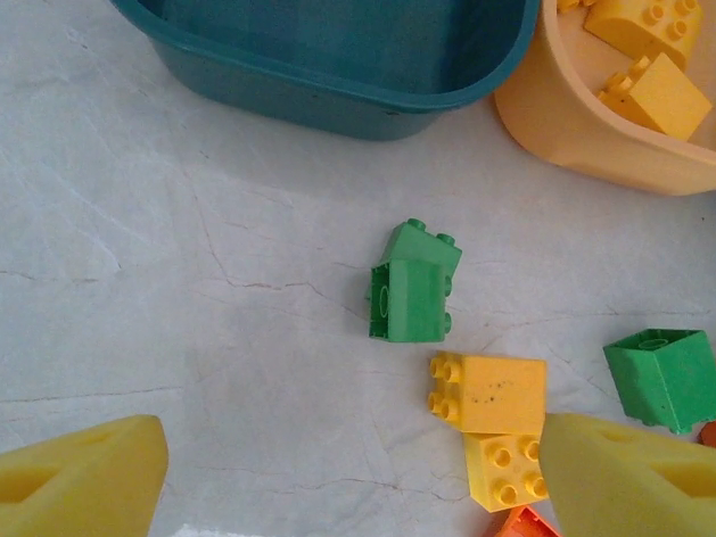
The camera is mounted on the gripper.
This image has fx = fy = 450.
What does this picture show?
A gripper's view of toy building bricks scattered on a pale, veined surface, with two plastic containers nearby.
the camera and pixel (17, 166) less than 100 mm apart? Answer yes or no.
no
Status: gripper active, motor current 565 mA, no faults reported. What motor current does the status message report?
The reported motor current is 565 mA.
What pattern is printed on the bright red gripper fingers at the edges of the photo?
The fingers are yellow, with no printed pattern.
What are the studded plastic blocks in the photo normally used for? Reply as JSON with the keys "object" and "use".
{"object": "toy building bricks", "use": "joining together to build things in play"}
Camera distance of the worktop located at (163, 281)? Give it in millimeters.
about 195 mm
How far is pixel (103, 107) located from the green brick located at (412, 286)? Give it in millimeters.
about 159 mm
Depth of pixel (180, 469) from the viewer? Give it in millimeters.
about 188 mm
